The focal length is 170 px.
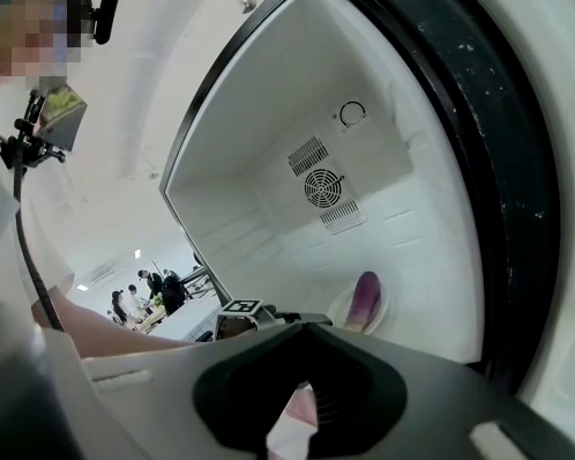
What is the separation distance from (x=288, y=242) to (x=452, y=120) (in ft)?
1.456

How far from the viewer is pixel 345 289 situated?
0.421 metres

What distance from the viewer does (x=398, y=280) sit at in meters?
0.331

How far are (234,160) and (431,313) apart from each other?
455 mm

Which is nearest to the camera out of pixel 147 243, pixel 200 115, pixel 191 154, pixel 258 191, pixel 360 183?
pixel 200 115

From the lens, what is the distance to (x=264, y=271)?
0.419m

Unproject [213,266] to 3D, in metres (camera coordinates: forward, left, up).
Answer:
(0.337, 0.151, -0.071)

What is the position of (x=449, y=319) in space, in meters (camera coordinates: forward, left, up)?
(0.170, -0.232, -0.128)

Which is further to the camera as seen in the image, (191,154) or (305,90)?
(191,154)

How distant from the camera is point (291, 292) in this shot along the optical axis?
1.487 feet

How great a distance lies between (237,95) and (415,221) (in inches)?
14.03

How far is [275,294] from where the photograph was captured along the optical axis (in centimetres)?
41.6

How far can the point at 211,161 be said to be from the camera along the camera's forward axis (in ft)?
0.978

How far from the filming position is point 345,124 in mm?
293

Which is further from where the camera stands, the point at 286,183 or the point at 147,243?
the point at 147,243

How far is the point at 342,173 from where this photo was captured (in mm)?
337

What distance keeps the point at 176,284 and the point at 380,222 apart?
9.098 ft
